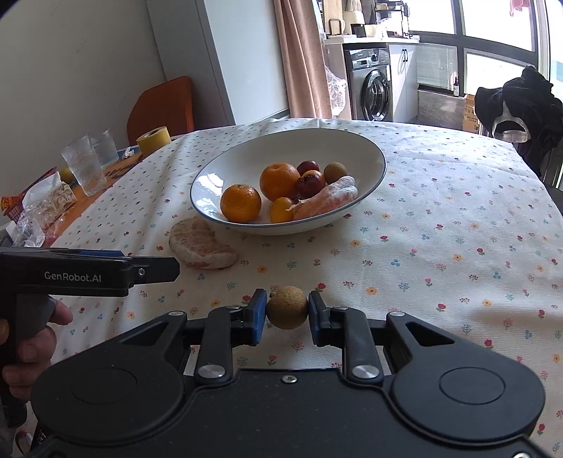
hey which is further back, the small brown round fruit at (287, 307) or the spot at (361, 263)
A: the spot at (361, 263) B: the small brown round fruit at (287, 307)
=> A
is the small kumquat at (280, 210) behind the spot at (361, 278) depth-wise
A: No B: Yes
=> B
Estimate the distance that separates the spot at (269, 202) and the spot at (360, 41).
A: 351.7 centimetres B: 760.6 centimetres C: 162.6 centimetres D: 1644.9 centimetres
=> C
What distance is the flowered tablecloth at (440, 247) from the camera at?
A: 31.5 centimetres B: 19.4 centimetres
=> B
